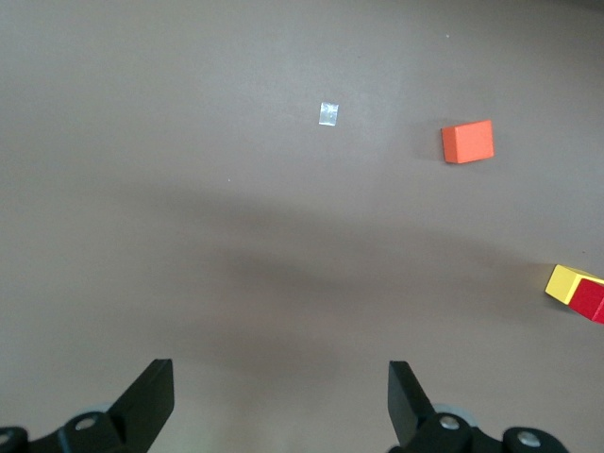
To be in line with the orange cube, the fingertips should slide 22.9cm right.
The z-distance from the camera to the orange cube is 48.6cm.
